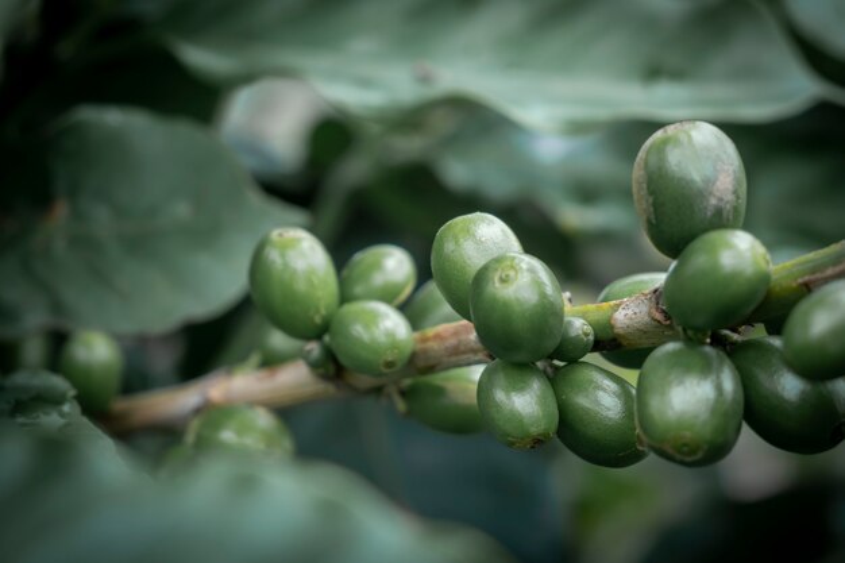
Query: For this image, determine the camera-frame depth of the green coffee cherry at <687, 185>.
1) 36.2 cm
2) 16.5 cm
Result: 2
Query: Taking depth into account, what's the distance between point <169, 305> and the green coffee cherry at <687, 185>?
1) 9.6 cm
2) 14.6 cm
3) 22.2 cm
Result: 1
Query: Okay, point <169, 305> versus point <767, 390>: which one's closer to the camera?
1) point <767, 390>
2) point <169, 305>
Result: 1
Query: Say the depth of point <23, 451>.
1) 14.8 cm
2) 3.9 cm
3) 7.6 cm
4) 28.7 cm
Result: 1
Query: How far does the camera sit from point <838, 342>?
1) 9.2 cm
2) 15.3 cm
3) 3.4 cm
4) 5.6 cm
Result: 2
